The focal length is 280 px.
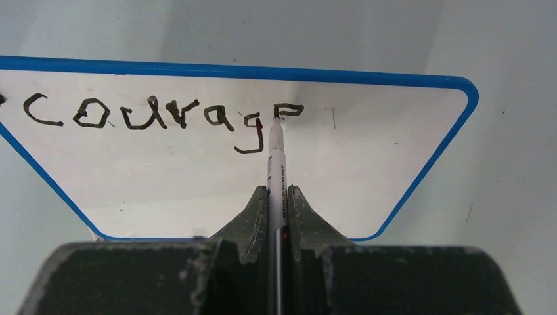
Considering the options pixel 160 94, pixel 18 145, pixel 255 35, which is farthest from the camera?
pixel 255 35

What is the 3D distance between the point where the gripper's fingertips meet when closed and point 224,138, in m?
0.06

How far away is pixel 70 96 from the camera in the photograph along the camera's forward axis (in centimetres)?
16.0

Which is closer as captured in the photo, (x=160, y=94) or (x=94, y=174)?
(x=160, y=94)

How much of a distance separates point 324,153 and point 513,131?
292mm

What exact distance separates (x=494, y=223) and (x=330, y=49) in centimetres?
29.3

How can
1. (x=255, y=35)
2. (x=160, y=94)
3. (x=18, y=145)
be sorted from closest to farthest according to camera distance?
(x=160, y=94)
(x=18, y=145)
(x=255, y=35)

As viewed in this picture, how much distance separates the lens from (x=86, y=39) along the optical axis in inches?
12.62

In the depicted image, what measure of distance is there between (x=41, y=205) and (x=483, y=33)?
561 millimetres

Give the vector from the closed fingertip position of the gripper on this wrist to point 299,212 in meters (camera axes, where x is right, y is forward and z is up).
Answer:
(0.007, -0.047, -0.002)

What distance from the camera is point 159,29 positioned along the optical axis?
0.32 metres

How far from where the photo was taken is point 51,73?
0.494 feet

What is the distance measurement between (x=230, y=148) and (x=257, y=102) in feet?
0.15

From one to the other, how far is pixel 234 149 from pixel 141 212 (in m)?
0.12

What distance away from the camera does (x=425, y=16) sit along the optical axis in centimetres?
33.7

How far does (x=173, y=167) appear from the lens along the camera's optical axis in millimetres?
206

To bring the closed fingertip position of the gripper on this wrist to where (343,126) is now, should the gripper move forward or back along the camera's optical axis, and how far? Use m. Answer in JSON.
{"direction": "forward", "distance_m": 0.034}

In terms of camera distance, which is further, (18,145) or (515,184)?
(515,184)

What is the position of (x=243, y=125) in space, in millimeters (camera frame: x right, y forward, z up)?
(-24, 181, 21)

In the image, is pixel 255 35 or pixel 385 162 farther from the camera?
pixel 255 35

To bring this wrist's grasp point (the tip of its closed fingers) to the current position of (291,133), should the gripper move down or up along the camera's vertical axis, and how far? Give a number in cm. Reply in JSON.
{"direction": "up", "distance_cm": 3.4}

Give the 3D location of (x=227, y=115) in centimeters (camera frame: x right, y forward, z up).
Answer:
(-3.3, 17.5, 2.6)

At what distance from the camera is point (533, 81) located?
1.130 ft

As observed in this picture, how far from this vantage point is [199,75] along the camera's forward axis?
15.3 cm

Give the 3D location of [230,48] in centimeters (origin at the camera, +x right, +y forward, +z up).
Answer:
(-5.9, 32.8, 12.8)

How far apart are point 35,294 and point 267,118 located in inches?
6.01

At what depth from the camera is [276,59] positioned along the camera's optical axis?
0.33 metres
